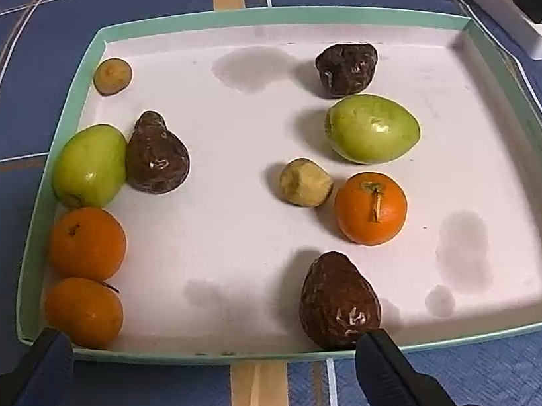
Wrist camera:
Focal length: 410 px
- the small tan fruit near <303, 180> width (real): 2.6 cm.
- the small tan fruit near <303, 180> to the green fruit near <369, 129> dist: 4.4 cm.
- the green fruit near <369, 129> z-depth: 19.0 cm.
